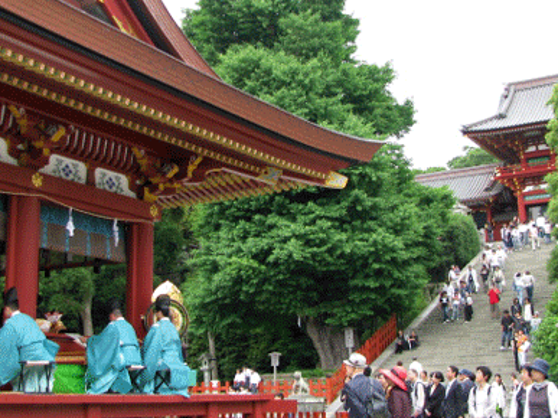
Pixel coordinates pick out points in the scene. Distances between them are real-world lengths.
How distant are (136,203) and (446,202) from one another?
24738 millimetres

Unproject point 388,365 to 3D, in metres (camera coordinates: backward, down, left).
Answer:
(-29.24, 5.58, -3.90)

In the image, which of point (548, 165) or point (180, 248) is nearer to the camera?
point (180, 248)

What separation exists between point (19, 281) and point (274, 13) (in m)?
29.2

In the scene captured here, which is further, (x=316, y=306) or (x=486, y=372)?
(x=316, y=306)

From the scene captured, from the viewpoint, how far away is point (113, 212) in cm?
1235

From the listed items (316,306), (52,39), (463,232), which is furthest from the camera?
(463,232)

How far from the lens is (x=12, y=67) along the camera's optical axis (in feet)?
30.3

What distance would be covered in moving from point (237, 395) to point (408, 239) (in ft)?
55.7

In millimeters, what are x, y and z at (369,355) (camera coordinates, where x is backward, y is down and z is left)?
(-29700, 5307, -3284)

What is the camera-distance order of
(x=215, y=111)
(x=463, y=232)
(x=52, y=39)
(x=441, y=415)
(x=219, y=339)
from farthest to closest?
1. (x=463, y=232)
2. (x=219, y=339)
3. (x=441, y=415)
4. (x=215, y=111)
5. (x=52, y=39)

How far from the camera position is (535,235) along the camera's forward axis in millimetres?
46950

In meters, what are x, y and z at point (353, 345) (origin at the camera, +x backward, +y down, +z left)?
(-29.30, 4.88, -2.68)

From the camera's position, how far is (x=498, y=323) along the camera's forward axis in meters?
33.0

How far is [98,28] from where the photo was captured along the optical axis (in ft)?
32.1

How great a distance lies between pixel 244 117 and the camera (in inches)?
472

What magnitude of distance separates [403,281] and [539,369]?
17605mm

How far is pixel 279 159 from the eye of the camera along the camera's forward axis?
43.7 feet

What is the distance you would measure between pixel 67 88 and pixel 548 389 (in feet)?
22.9

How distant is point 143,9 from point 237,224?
16.4 meters

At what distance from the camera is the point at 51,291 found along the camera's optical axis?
1315 inches

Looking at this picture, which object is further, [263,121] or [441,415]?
[441,415]

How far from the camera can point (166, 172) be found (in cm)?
1286
